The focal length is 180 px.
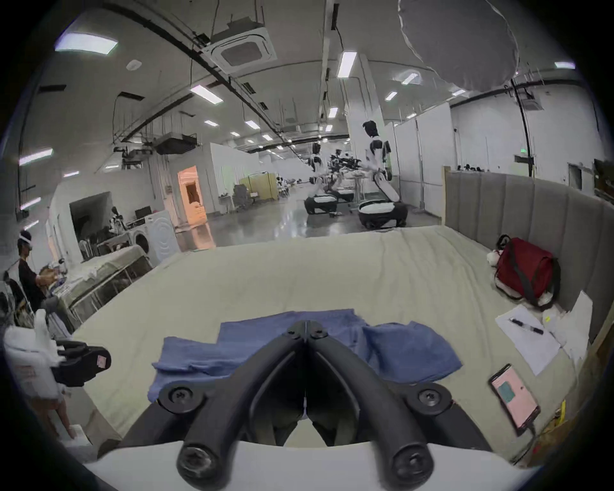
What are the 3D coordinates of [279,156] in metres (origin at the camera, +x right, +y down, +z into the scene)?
(-1.242, -3.944, 7.324)

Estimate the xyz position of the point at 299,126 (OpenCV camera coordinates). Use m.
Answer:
(-0.344, -5.577, 7.266)

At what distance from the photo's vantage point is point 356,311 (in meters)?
0.450

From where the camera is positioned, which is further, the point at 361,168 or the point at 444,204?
the point at 361,168

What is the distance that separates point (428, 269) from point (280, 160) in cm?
799.8

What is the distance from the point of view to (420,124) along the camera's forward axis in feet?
7.375

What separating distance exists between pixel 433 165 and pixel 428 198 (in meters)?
0.615

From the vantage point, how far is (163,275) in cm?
85.2

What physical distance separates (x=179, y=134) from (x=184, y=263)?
6797 mm

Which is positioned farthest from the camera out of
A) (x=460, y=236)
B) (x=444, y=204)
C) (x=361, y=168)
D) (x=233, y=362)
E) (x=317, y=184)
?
(x=317, y=184)

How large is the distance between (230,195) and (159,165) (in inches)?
140.20

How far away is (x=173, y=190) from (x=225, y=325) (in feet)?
28.171

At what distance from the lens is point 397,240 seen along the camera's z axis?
2.792ft

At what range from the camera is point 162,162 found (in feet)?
18.132

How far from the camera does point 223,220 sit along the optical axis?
5.553 metres

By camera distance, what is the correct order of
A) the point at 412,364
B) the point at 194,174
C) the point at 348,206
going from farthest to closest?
the point at 194,174 → the point at 348,206 → the point at 412,364

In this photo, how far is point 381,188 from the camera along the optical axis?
233.6cm

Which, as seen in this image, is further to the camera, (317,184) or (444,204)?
(317,184)

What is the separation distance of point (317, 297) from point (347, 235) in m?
0.591

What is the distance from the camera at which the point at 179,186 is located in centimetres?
629.2

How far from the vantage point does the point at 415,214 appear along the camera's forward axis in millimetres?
2835

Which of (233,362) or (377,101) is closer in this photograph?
(233,362)

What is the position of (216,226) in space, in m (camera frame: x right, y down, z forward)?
(-2.656, -0.579, 4.885)
